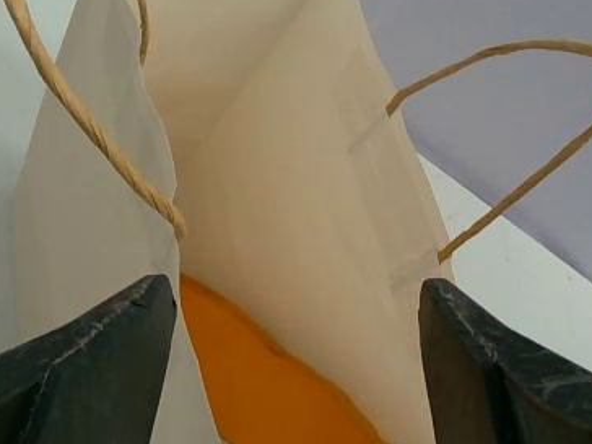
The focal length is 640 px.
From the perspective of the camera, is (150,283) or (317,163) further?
(317,163)

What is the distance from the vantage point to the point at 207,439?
0.194m

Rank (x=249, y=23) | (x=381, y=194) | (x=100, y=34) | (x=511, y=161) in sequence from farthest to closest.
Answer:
(x=511, y=161), (x=249, y=23), (x=381, y=194), (x=100, y=34)

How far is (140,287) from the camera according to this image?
13.7 centimetres

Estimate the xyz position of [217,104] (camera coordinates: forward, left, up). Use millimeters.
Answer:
(425, 52, 78)

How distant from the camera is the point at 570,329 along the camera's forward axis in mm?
835

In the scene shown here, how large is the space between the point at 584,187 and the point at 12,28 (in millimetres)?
669

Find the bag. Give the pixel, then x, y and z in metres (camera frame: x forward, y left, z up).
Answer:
(282, 148), at (0.376, 0.008, 0.043)

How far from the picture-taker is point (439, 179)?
81.5 centimetres

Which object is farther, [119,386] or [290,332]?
[290,332]

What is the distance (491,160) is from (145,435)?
73.8cm

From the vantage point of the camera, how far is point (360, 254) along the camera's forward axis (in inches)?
12.42

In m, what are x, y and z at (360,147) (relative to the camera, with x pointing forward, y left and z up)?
(0.312, -0.032, 0.037)

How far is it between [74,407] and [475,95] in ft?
2.317

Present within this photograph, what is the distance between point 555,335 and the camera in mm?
809

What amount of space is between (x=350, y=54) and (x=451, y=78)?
1.465 ft

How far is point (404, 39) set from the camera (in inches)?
27.73

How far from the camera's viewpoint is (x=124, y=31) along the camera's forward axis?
0.811 feet
